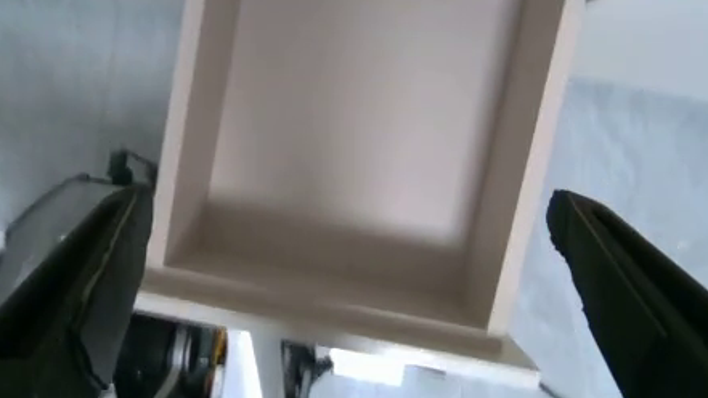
**Tell me if the spot at x=90, y=142 is beyond 60 centimeters from the camera.**
Yep.

**What depth does the camera see the spot at x=434, y=161 at? Report lengths in centimetres. No need to be exact.**
Roughly 61 centimeters.

**I'd like the distance from the camera to the spot at x=482, y=255. Report lengths in centimetres. No need to be exact.**
Roughly 56 centimeters.

**Now determine: the spot at x=167, y=257 or the spot at x=71, y=89, which is farther from the camera?**
The spot at x=71, y=89.

**From the camera, how far is the spot at x=90, y=113? Report lengths in centimetres. No need to be exact.**
Roughly 93 centimeters.

**what depth is the spot at x=694, y=182 at
Report lengths in centimetres. No need to be exact.**
Roughly 94 centimeters.

**How far from the spot at x=71, y=89 is the spot at x=482, y=255? Report lengths in centimetres. No need to be exact.**
Roughly 79 centimeters.

